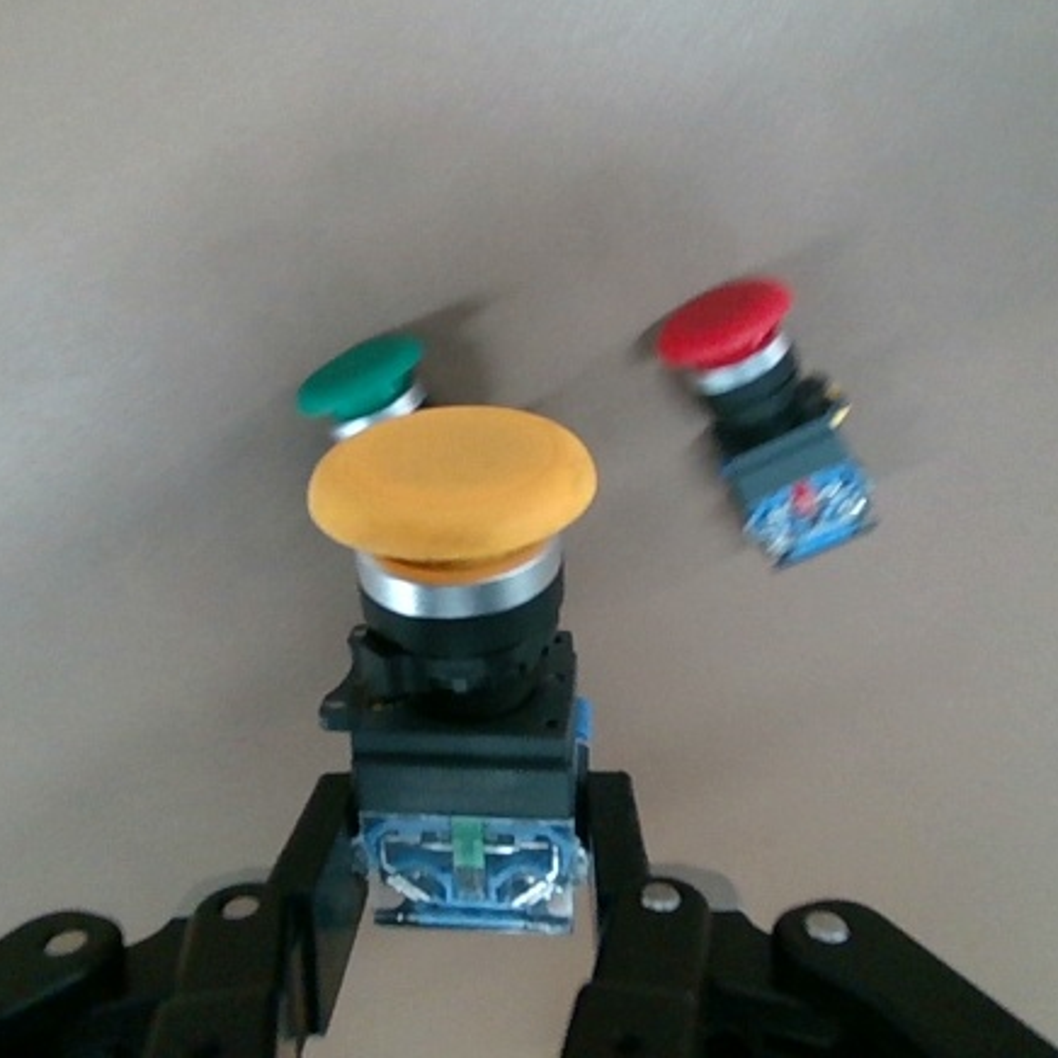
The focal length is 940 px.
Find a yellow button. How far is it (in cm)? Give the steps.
Position in the image: (445, 486)
Endpoints: (308, 501), (596, 480)
Span in the image = √((596 - 308)² + (501 - 480)²) = 289 px
Real span ≈ 4.0 cm
Distance from the camera = focal length × real span / span in the image = 940 × 4.0 / 289 = 13.0 cm
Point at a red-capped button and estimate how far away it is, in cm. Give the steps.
Position in the image: (726, 323)
Endpoints: (661, 357), (793, 291)
Span in the image = √((793 - 661)² + (357 - 291)²) = 148 px
Real span ≈ 4.0 cm
Distance from the camera = focal length × real span / span in the image = 940 × 4.0 / 148 = 25.4 cm
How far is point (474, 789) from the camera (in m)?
0.140
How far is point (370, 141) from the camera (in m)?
0.262
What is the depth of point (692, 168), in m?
0.263
